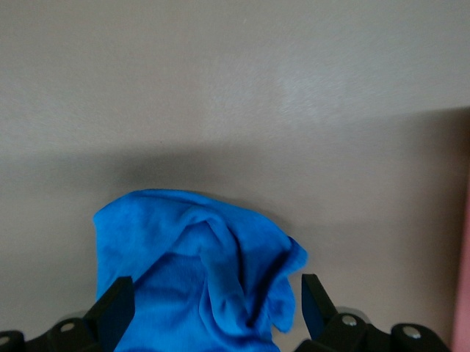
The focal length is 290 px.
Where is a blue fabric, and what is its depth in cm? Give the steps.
Location: (209, 263)
Opposite edges: (98, 270), (294, 270)
Span in pixels = 294 − 98 = 196 px
Actual span ≈ 13.1 cm
Distance from the camera = focal length × actual span / span in pixels = 290 × 13.1 / 196 = 19.4 cm
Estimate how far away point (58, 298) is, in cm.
21.9
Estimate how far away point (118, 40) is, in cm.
18.6
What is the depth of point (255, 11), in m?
0.183
